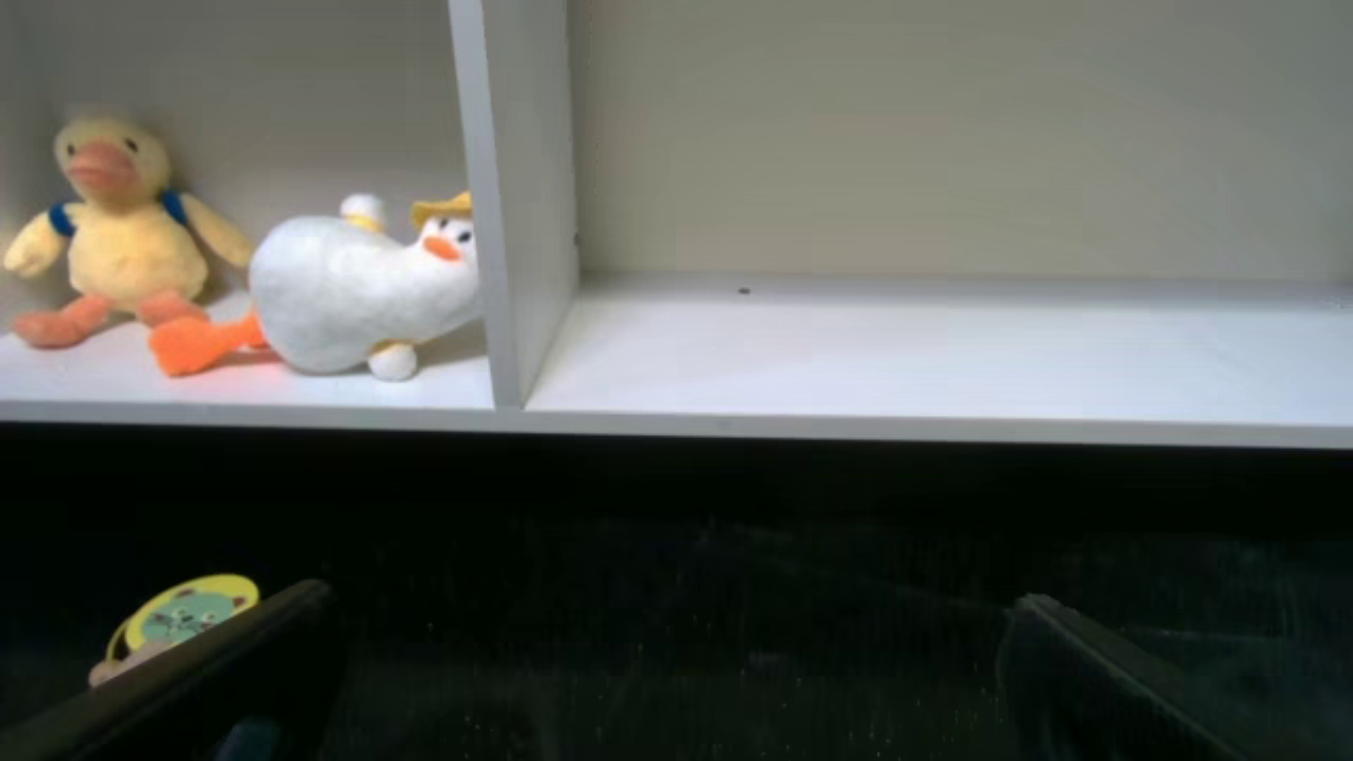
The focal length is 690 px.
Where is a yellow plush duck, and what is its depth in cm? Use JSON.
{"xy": [138, 265], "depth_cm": 38.1}
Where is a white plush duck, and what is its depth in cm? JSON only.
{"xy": [360, 297], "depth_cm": 31.5}
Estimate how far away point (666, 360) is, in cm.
36.2
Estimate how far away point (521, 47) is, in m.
0.300
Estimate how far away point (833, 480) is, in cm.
41.5
